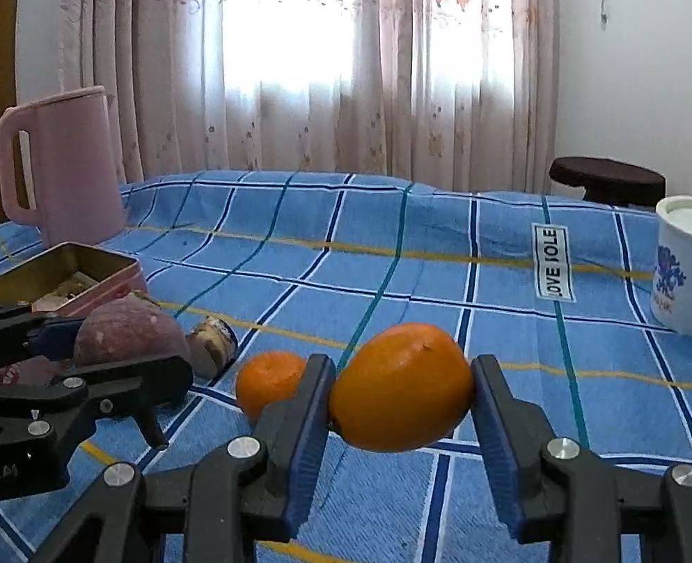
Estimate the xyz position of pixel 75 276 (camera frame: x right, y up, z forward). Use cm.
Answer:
(-30.2, 0.1, 40.6)

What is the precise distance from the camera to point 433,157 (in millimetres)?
1746

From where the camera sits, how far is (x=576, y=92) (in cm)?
205.7

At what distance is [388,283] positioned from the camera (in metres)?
0.383

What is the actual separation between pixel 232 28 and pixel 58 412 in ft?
4.208

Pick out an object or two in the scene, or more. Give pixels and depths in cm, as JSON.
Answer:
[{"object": "orange", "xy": [401, 386], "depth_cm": 10.1}]

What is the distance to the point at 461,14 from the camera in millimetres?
1590

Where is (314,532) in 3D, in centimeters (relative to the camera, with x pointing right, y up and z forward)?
(-1.7, -11.2, 16.7)

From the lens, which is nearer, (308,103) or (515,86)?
(308,103)

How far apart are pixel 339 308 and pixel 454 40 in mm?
1740

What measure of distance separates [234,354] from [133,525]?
0.229 meters

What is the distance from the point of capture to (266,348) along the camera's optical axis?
0.301 meters

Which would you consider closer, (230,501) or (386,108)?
(230,501)

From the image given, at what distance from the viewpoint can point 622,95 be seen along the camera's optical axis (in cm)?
186.0

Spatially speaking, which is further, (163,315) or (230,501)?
(163,315)

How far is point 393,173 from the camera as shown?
5.324 ft

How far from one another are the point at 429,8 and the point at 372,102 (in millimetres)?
525

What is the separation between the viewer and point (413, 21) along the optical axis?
142.1cm
